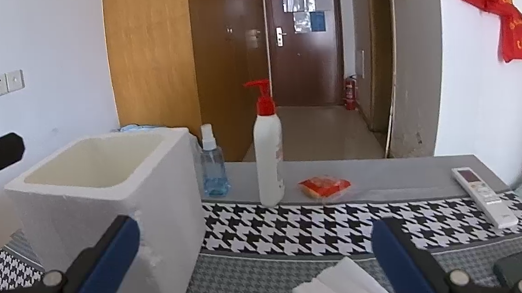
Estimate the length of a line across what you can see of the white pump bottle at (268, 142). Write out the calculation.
True span: about 4.5 cm
Endpoints: (253, 145), (282, 141)
Span in the image = sqrt((282 - 253)^2 + (145 - 141)^2) = 29 px
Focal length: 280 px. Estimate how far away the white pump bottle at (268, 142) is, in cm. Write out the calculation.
Distance from the camera = focal length * true span / span in the image = 280 * 4.5 / 29 = 43.4 cm
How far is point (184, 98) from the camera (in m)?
1.534
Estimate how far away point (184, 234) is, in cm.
30.3
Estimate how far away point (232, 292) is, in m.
0.286
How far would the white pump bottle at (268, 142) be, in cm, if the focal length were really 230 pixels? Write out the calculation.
Distance from the camera = focal length * true span / span in the image = 230 * 4.5 / 29 = 35.7 cm
